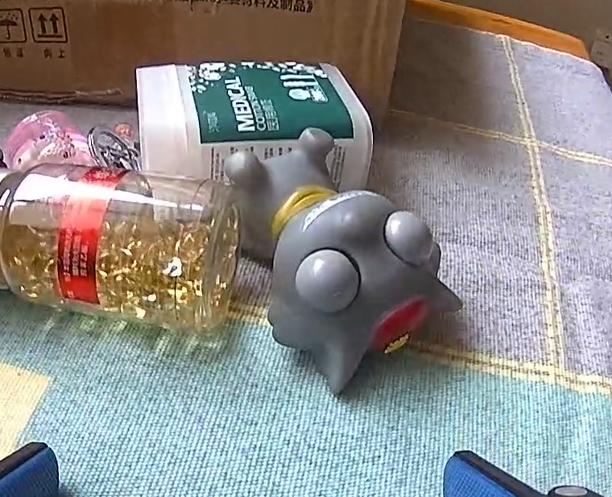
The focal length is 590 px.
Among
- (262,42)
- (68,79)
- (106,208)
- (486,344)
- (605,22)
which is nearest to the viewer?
(106,208)

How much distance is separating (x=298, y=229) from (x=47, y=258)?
0.071 m

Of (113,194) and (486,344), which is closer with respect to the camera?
(113,194)

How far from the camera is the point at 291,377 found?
6.82 inches

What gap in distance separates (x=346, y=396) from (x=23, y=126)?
159 millimetres

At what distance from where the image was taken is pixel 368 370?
6.99 inches

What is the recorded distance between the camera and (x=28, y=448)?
0.115 metres

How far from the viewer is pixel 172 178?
0.570 feet

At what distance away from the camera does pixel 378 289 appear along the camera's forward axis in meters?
0.162

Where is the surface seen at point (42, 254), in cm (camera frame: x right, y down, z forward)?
(-7.3, 0.0, 15.7)

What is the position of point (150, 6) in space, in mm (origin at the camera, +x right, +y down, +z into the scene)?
(-67, -109, 247)

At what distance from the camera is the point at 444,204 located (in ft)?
0.799

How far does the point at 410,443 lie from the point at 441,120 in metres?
0.189

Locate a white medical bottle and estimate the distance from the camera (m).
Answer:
[258, 115], 0.203 m

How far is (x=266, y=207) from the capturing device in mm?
182

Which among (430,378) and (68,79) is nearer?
(430,378)

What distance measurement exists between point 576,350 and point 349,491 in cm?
9.7

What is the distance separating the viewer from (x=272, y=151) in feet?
0.667
